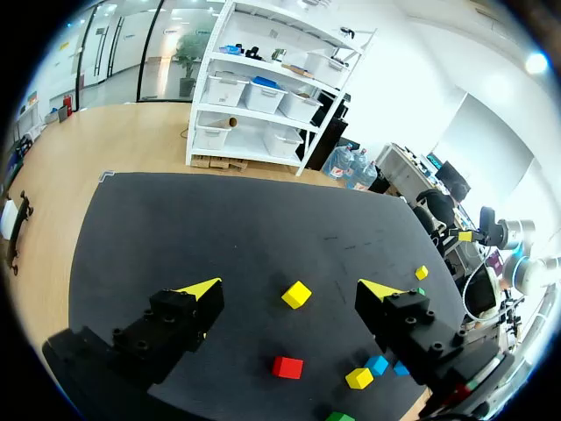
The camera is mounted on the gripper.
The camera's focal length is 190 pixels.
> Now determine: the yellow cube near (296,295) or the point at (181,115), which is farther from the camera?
the point at (181,115)
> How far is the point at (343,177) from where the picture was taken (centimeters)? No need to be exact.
around 219 centimeters
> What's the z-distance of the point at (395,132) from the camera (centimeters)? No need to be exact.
around 234 centimeters
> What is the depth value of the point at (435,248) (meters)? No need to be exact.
around 0.65 meters
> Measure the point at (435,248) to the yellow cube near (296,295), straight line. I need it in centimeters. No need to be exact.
around 78 centimeters
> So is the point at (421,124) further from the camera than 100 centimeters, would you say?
yes
